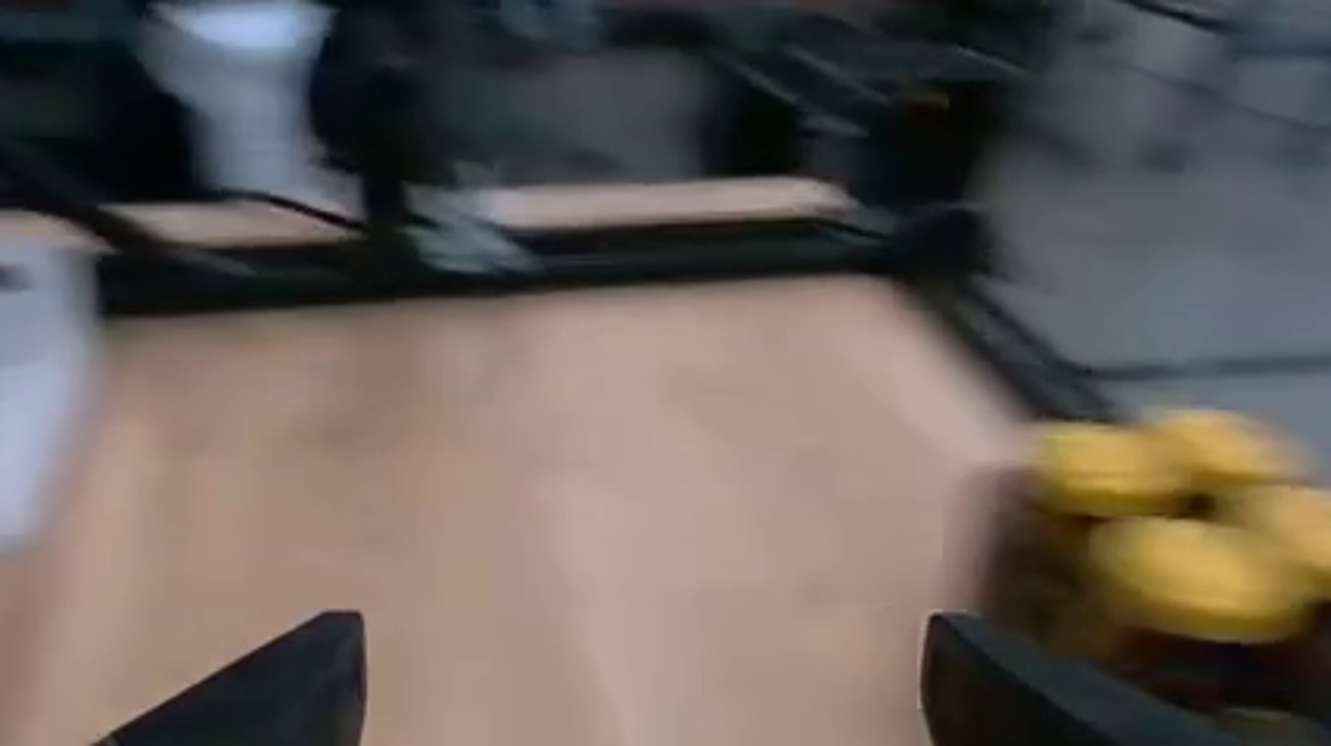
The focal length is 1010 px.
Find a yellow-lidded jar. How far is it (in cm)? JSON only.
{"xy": [1099, 474], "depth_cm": 36.8}
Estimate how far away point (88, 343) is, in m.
0.645
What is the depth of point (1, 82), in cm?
237.3
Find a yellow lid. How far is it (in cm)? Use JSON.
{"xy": [1198, 579], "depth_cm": 32.5}
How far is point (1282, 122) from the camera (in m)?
3.562
